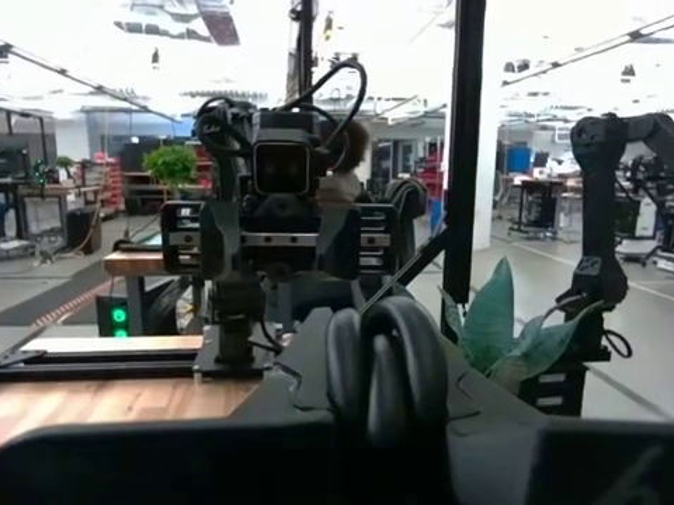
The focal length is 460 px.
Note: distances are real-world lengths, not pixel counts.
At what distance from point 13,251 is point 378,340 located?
6.119 m

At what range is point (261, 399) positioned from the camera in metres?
0.065

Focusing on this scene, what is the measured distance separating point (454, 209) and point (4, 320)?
3817 millimetres

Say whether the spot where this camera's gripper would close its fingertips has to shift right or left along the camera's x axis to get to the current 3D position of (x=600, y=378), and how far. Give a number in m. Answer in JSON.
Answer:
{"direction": "right", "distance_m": 1.590}

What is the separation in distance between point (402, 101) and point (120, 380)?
476.0 cm

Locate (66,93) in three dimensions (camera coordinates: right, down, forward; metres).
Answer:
(-3.067, -1.809, 5.079)

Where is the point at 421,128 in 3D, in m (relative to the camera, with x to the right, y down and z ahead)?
(0.940, -1.378, 5.062)

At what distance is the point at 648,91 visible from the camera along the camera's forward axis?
4.898 m

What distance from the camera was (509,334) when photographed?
477mm

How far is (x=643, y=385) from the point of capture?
8.816 ft

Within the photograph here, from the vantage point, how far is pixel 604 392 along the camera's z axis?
2583mm

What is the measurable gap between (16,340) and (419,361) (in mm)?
3668

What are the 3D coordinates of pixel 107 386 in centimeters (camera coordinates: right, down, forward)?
(-35.5, 20.7, 69.2)

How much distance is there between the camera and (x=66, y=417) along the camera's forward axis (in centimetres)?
60.5

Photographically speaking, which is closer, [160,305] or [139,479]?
[139,479]

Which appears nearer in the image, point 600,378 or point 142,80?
point 600,378

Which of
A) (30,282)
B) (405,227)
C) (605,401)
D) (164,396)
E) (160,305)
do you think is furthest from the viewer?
(30,282)

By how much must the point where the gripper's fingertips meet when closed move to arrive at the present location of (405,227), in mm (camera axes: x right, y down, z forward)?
(48, -40, 271)

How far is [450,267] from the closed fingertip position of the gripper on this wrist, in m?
0.632

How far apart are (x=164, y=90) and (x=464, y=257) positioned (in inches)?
203.99

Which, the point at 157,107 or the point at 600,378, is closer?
the point at 600,378

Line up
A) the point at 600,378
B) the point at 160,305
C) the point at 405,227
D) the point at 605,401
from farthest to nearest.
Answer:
the point at 600,378 > the point at 605,401 > the point at 160,305 > the point at 405,227

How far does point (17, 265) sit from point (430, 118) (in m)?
4.902

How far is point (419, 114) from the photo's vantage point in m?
4.993

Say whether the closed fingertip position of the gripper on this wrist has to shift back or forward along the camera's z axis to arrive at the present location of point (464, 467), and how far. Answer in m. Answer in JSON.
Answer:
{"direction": "back", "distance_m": 0.059}

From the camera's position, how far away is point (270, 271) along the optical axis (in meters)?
0.364

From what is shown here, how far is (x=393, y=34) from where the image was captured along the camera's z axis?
4.596 m
